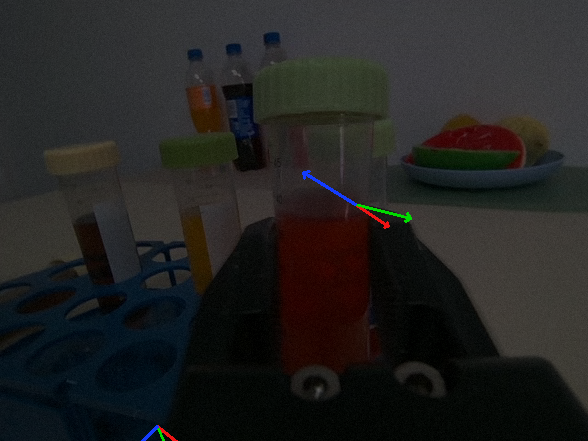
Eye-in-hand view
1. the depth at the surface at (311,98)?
Approximately 3.0 inches.
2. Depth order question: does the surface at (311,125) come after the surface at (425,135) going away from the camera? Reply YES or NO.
NO.
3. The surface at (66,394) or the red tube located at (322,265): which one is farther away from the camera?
The surface at (66,394).
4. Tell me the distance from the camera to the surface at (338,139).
Approximately 3.3 inches.
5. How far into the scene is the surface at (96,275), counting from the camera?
Approximately 8.0 inches.
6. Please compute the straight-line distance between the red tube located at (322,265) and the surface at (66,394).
Approximately 4.0 inches.
